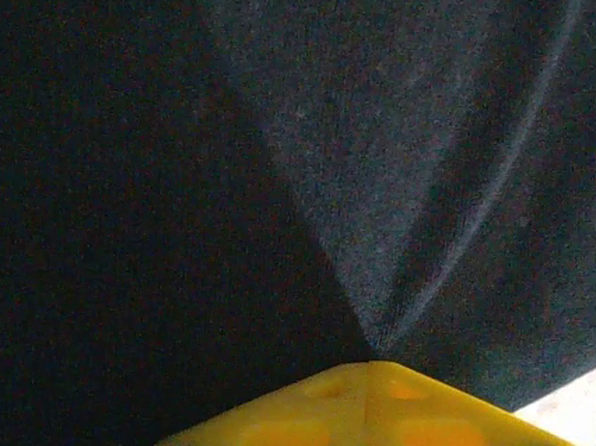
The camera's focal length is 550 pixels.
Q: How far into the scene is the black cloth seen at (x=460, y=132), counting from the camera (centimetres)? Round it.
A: 10 centimetres
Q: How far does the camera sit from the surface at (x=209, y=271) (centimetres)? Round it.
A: 8 centimetres
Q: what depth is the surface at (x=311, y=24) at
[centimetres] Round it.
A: 8 centimetres
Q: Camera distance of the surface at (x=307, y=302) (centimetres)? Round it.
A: 9 centimetres
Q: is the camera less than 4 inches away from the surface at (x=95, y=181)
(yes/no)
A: Yes
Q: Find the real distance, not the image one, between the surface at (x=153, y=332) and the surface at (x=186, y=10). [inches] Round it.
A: 2 inches
